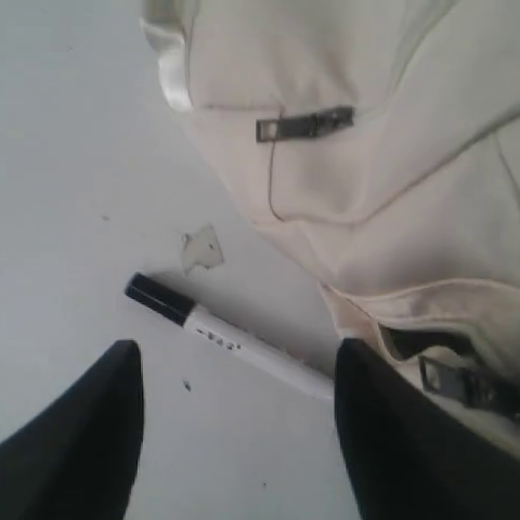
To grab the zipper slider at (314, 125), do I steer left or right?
right
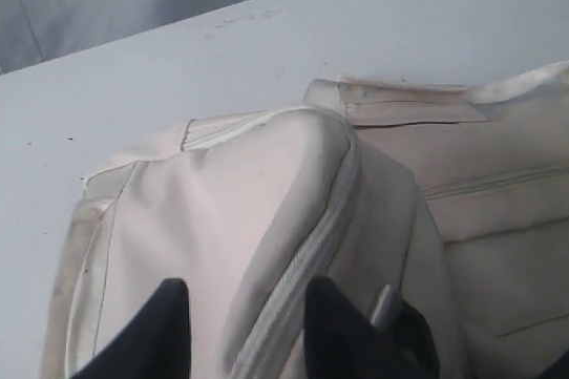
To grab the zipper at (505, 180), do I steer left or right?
right
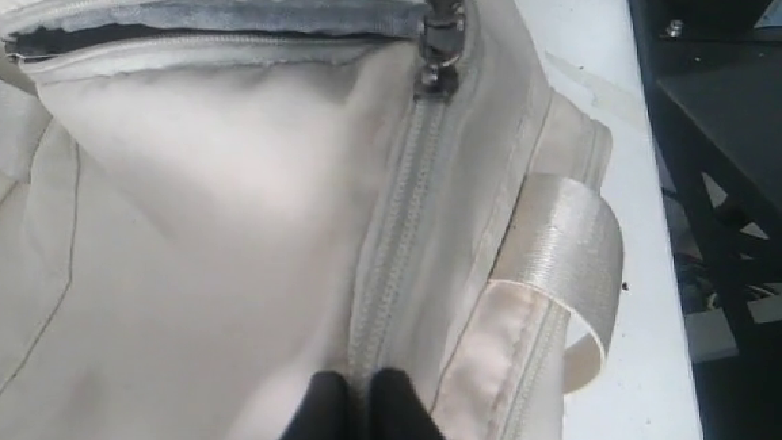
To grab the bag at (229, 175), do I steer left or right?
left
